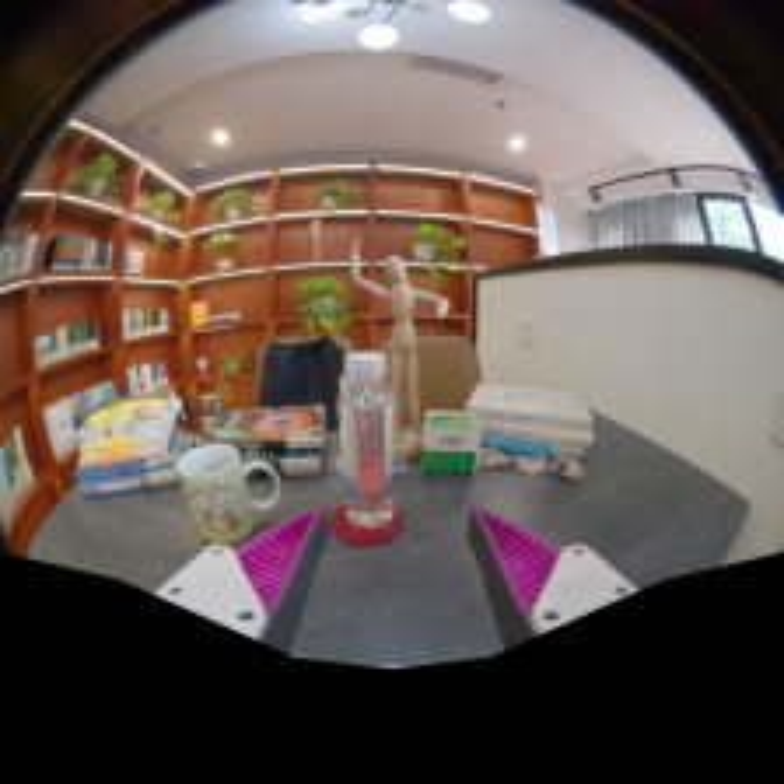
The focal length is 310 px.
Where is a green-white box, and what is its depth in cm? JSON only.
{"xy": [453, 439], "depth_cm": 43.1}
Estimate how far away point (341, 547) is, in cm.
29.5
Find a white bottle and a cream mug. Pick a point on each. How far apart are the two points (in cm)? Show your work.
White bottle: at (365, 397), depth ≈ 28.7 cm
Cream mug: at (215, 474), depth ≈ 25.6 cm
Offset across the image ≈ 16.8 cm
Depth offset = 28.7 - 25.6 = 3.1 cm
Total distance = sqrt(offset across the image^2 + depth offset^2) = sqrt(16.8^2 + 3.1^2) = 17.1 cm
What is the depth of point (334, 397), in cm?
108.5
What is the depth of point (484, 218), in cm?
211.2
